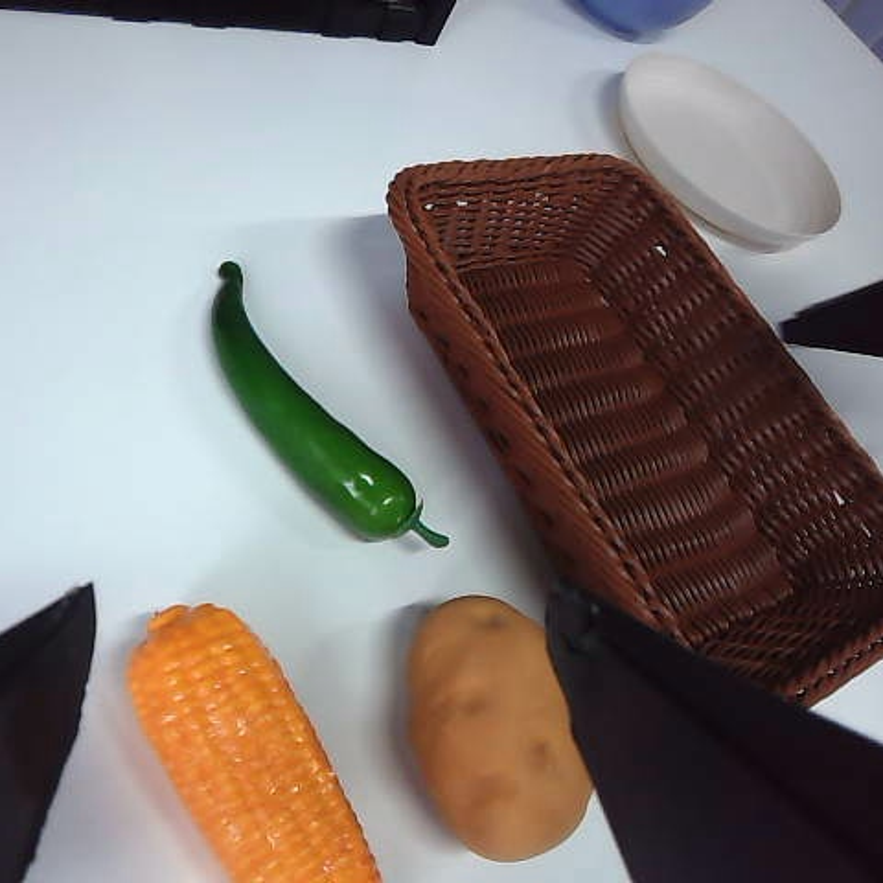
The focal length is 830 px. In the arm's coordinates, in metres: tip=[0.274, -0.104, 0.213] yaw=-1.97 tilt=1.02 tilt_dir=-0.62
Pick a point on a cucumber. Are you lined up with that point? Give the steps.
Cucumber: pixel (300, 420)
Going straight down, the gripper lands at: (133, 847)
Gap right in the image ~ 0.045 m
Gap up in the image ~ 0.163 m
Image right, in the arm's axes = (cos(yaw), sin(yaw)) = (cos(-1.97), sin(-1.97)) = (-0.389, -0.921)
Image up, in the arm's axes = (-sin(yaw), cos(yaw)) = (0.921, -0.389)
Move = gap right * image right + gap up * image up = 0.045 * (-0.389, -0.921) + 0.163 * (0.921, -0.389) = (0.133, -0.105) m
New position = tip + move = (0.274, -0.104) + (0.133, -0.105) = (0.407, -0.209) m
Distance to move = sqrt(0.133**2 + (-0.105)**2) = 0.169 m
Lined up (within 0.02 m)? 0.169 >= 0.02, so no
